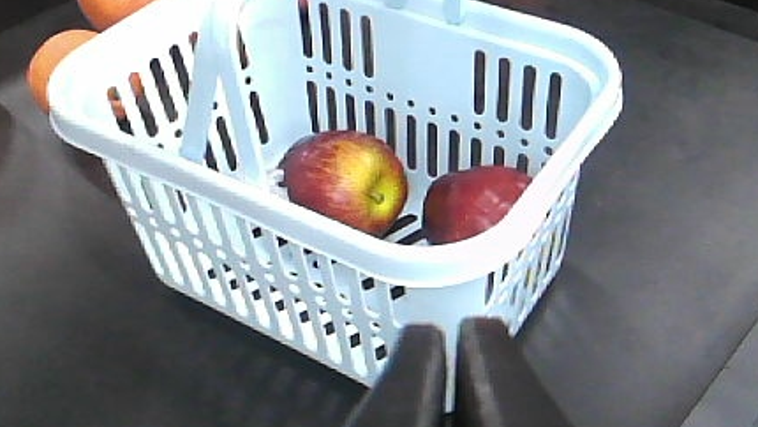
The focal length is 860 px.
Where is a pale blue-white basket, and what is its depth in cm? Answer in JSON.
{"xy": [173, 202], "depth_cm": 44.5}
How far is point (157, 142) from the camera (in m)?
0.530
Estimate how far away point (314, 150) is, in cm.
53.0
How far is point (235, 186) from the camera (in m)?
0.390
